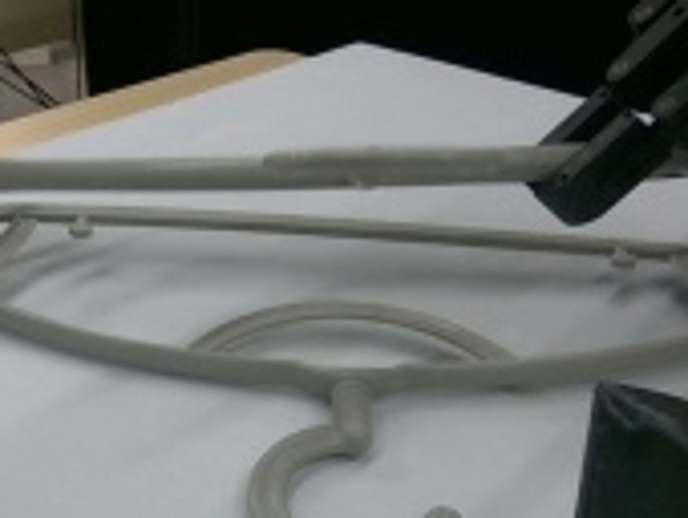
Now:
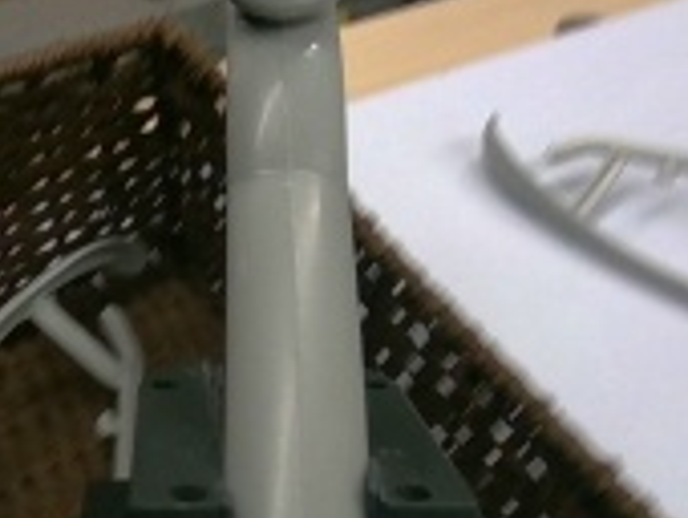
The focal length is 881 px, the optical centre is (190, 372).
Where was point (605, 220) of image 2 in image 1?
[26, 290]
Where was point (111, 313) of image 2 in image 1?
out of view
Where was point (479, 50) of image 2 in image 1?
out of view
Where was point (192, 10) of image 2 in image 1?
out of view
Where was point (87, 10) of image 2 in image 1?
out of view
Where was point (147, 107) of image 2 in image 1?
out of view
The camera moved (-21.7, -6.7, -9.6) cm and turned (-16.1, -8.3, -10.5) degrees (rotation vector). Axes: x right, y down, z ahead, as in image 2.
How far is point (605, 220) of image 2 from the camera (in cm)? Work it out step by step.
Match in image 1: (26, 290)
Lens distortion: small
With the camera's turn undone = (26, 290) rotated by (16.1, 8.3, 10.5) degrees = (191, 12)
Shift in x = 191 - 605 = -414 px
Pixels from centre = 191 - 190 = 1 px
Depth = (focal length * move right - pixels from centre * move ahead) / shift = (881 * (-21.7) - 1 * (-9.6)) / (-414) = (-19117.7 - (-9.6)) / (-414) = -19108.1 / (-414) = 46.2 cm
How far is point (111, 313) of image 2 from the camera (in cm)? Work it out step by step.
Match in image 1: out of view, so can't triangulate
Estimated depth ≈ 38.7 cm
